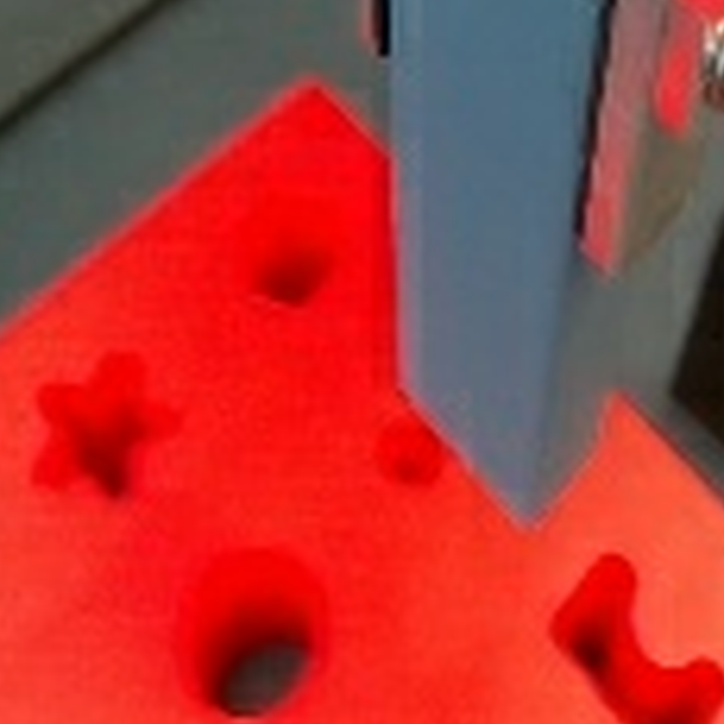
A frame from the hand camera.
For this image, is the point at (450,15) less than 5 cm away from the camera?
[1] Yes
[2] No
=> [2]
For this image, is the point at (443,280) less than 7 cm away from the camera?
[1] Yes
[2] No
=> [2]
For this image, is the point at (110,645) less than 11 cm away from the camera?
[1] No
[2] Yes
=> [1]
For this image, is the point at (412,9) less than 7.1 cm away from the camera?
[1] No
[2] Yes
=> [1]
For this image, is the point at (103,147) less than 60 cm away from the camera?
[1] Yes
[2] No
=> [1]
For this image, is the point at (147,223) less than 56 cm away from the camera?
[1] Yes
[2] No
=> [1]
